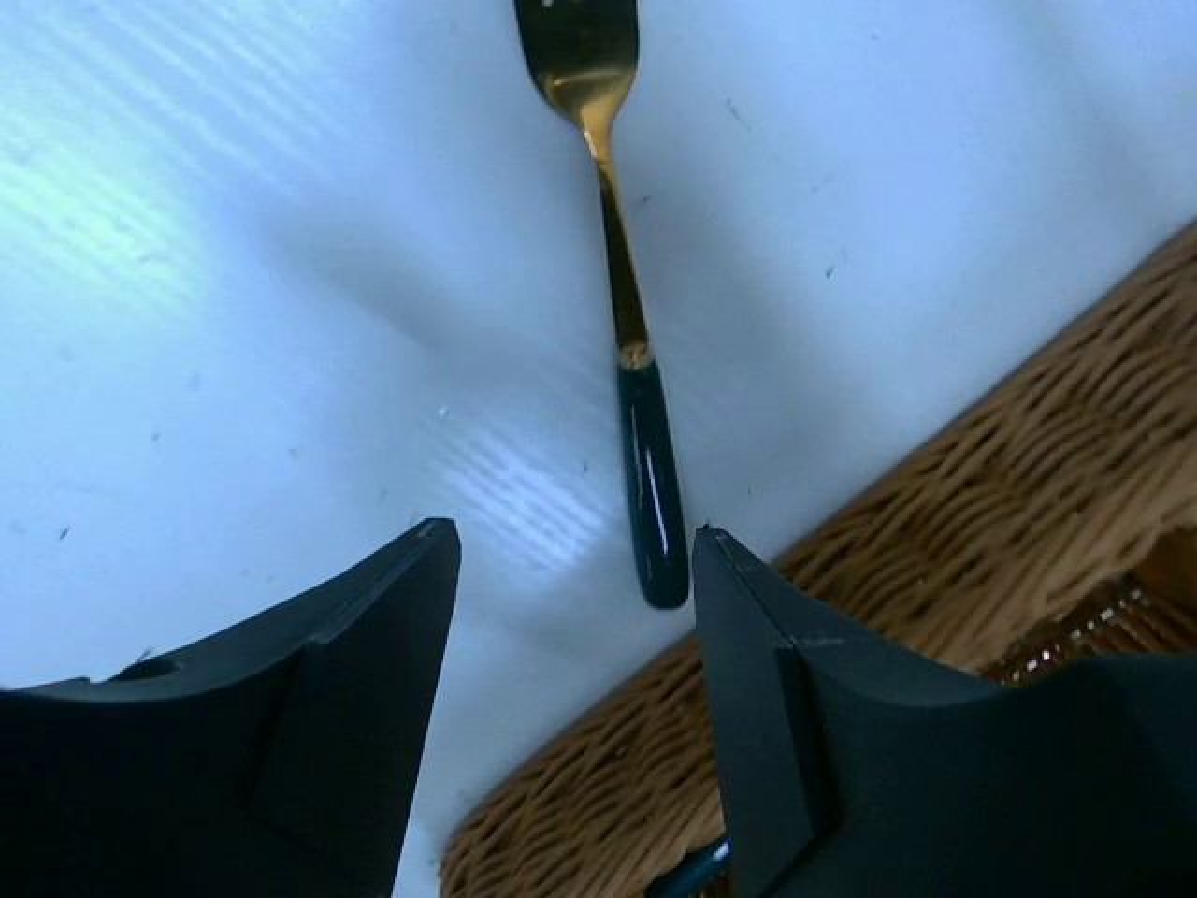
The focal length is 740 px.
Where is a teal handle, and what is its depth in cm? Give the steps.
Location: (649, 468)
Edges: (626, 487), (678, 481)
Span in pixels = √((678 - 626)² + (487 - 481)²) = 52 px
True span ≈ 1.4 cm
Depth = focal length · true span / span in pixels = 740 · 1.4 / 52 = 19.9 cm
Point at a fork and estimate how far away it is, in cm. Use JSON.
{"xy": [580, 42], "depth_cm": 14.3}
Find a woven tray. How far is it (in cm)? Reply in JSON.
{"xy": [992, 537], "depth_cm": 17.3}
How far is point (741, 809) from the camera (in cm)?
9.9
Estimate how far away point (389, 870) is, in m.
0.109
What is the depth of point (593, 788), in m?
0.223
